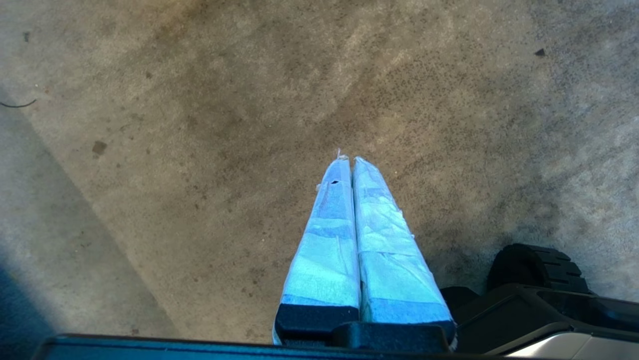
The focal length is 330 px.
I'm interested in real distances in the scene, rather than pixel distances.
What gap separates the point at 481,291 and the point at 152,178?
0.577 m

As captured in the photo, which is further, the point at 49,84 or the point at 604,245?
the point at 604,245

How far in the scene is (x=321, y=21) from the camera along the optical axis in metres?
0.451

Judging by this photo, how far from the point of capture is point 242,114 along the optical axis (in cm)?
48.2

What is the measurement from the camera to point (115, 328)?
0.574 metres

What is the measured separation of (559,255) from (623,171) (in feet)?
0.616

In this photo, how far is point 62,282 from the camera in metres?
0.553

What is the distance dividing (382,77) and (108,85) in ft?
1.317

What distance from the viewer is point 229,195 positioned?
0.512 meters

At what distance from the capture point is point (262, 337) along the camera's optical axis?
0.576 metres

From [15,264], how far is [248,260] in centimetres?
39.4

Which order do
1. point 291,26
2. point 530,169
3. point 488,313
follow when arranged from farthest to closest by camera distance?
point 530,169, point 291,26, point 488,313

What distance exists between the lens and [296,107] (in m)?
0.480

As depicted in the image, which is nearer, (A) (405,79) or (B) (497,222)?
(A) (405,79)

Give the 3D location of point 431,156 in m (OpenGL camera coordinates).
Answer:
(0.172, 0.042, -0.497)

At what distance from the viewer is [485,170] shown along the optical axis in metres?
0.502

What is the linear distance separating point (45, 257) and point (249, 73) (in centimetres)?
46.4

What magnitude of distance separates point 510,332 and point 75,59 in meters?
0.646

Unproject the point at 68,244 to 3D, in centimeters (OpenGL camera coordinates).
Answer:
(-41.7, -10.1, -53.5)

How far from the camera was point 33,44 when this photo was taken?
46.1 cm

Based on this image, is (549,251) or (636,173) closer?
(549,251)

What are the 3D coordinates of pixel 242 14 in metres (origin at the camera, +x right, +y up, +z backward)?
(-0.106, 0.236, -0.449)

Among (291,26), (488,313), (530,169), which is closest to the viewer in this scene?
(488,313)
